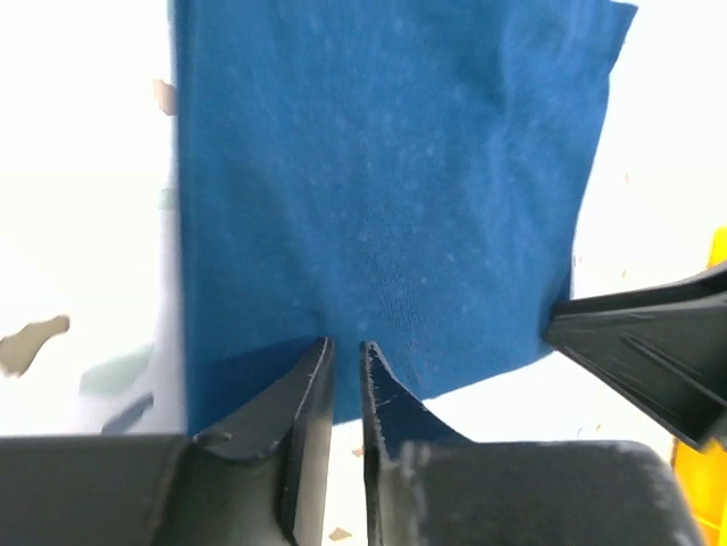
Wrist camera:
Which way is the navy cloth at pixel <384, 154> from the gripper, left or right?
That's right.

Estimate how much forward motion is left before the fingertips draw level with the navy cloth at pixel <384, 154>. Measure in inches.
3 inches in the pointing direction.

